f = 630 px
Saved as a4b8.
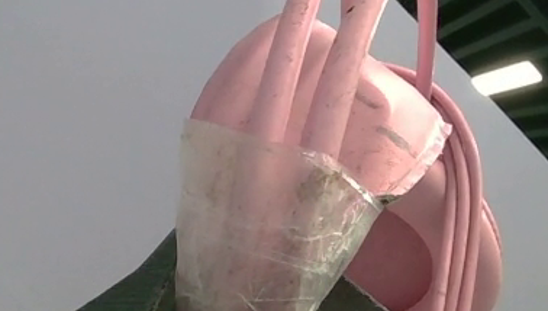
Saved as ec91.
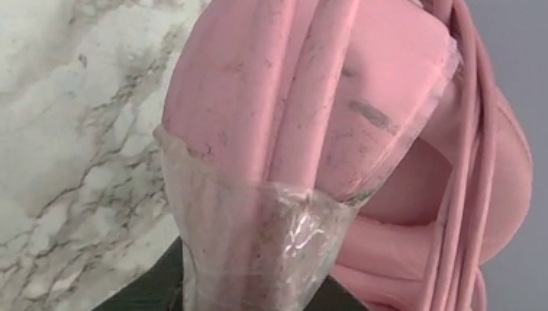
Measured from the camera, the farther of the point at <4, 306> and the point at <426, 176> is the point at <4, 306>.
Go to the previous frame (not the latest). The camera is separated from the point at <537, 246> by eighty-five centimetres.
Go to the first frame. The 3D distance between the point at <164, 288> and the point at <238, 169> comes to three centimetres.
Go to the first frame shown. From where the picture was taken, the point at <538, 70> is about two hundred eighty-three centimetres away.
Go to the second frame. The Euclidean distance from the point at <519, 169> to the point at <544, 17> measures fifty-six centimetres.
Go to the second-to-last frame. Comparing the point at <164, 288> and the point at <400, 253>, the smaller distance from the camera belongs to the point at <164, 288>.
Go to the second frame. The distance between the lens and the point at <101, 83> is forty centimetres.
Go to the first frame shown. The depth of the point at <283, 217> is nine centimetres.
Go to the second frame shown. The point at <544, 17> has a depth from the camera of seventy centimetres.
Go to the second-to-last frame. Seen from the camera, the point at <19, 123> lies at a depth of eighty-one centimetres.
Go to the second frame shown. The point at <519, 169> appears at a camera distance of twenty centimetres.
